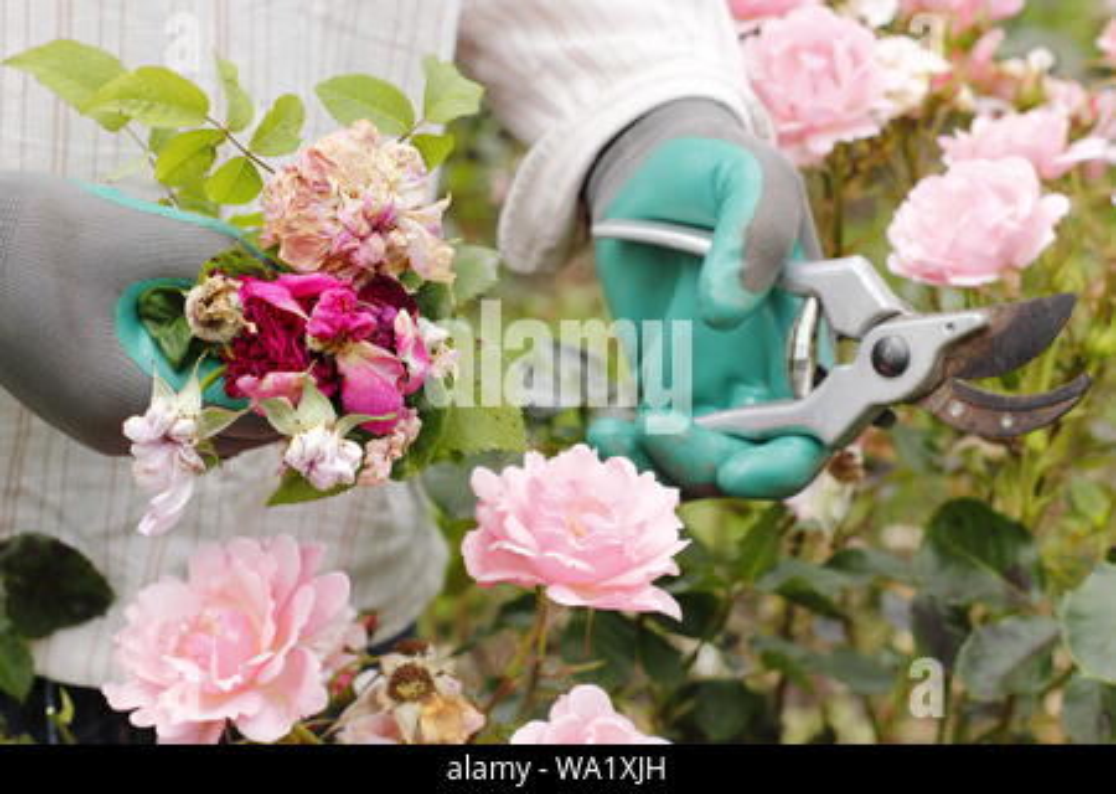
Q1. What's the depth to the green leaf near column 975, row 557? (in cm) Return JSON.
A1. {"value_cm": 96.3}

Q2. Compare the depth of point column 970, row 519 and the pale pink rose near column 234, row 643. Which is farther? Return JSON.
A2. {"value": "point column 970, row 519"}

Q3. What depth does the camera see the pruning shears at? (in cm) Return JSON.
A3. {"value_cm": 82.8}

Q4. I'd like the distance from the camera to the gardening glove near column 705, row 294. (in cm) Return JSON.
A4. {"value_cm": 84.1}

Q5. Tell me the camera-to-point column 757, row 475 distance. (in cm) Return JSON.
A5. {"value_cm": 84.4}

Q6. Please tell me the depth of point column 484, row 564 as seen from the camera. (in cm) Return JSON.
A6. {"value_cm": 74.3}

